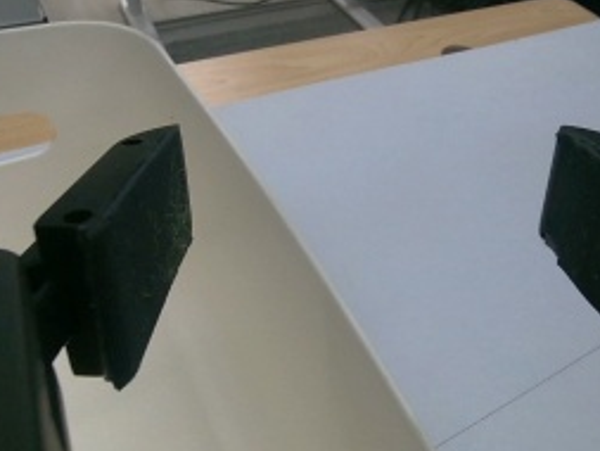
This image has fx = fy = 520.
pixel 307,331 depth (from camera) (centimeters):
15.7
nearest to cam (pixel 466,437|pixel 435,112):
pixel 466,437
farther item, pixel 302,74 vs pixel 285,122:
pixel 302,74
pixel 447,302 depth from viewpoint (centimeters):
30.8
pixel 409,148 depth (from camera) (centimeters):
40.1
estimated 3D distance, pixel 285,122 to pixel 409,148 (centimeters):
10.1
